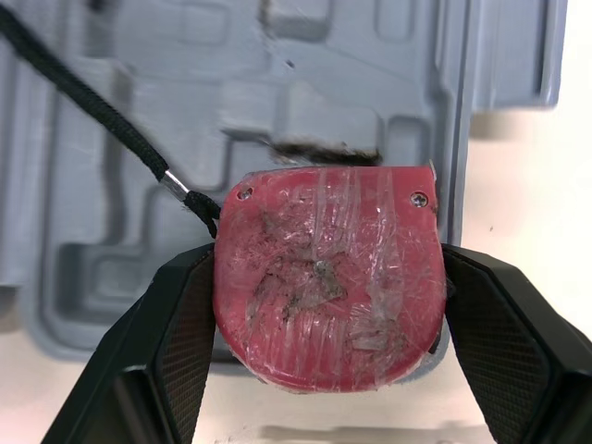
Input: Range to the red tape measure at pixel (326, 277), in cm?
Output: Approximately 8.6 cm.
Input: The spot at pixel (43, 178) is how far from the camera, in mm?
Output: Approximately 104 mm.
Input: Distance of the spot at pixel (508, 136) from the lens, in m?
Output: Approximately 0.119 m.
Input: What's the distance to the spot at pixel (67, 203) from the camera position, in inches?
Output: Approximately 4.2 in.
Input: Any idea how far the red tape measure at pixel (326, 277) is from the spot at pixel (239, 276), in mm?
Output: Approximately 21 mm.
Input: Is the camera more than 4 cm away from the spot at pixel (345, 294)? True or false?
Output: True.
